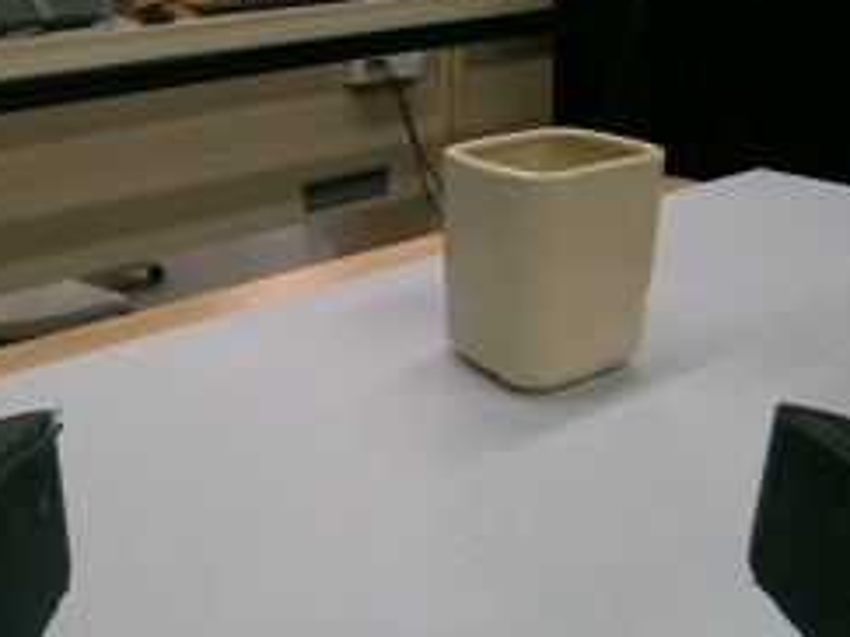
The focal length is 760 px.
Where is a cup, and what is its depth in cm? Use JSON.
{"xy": [554, 253], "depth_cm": 33.0}
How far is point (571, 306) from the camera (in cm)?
34.6
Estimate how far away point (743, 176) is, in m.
0.666
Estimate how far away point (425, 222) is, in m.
1.855
